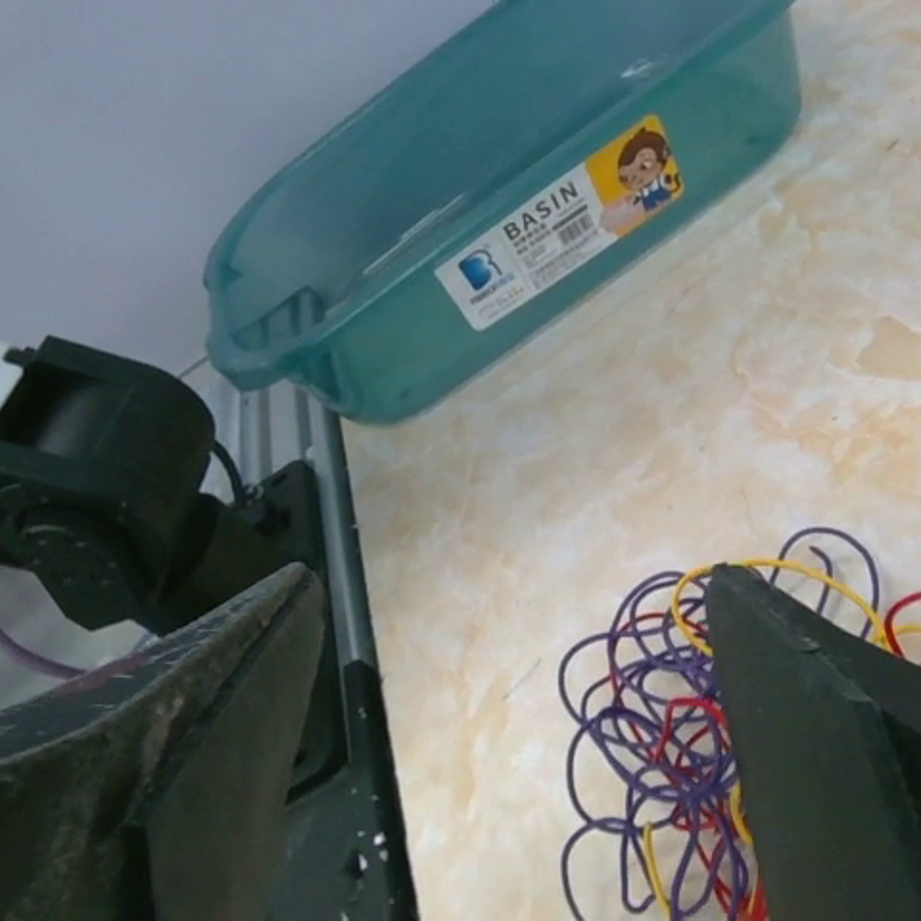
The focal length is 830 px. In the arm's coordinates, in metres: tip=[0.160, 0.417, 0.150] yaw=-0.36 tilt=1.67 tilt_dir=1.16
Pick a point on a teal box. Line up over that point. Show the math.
Teal box: at (538, 196)
Going straight down, the gripper lands at: (749, 848)
Offset right in the image ≈ -0.021 m
Offset up in the image ≈ 0.261 m
Image right, in the arm's axes = (cos(yaw), sin(yaw)) = (cos(-0.36), sin(-0.36)) = (0.936, -0.352)
Image up, in the arm's axes = (-sin(yaw), cos(yaw)) = (0.352, 0.936)
Move = offset right × image right + offset up × image up = -0.021 × (0.936, -0.352) + 0.261 × (0.352, 0.936) = (0.072, 0.252) m
Target = tip + move = (0.160, 0.417) + (0.072, 0.252) = (0.232, 0.669) m
Length of the move = √(0.072² + 0.252²) = 0.262 m
Lined up already (within 0.02 m)? 0.262 ≥ 0.02, so no
